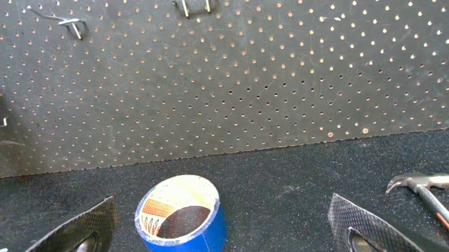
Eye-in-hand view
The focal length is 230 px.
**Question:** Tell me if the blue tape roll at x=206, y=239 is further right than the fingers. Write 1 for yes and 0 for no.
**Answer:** 0

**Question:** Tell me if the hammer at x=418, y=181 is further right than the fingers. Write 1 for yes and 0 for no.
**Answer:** 1

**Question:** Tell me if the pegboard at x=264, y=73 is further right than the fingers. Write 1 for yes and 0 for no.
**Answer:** 1

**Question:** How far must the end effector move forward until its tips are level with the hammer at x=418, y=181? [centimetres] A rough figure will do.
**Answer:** 13

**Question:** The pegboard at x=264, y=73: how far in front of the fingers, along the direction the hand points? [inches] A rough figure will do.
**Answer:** 9

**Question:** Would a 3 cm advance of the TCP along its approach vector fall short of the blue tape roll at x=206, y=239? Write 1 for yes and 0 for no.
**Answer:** 1

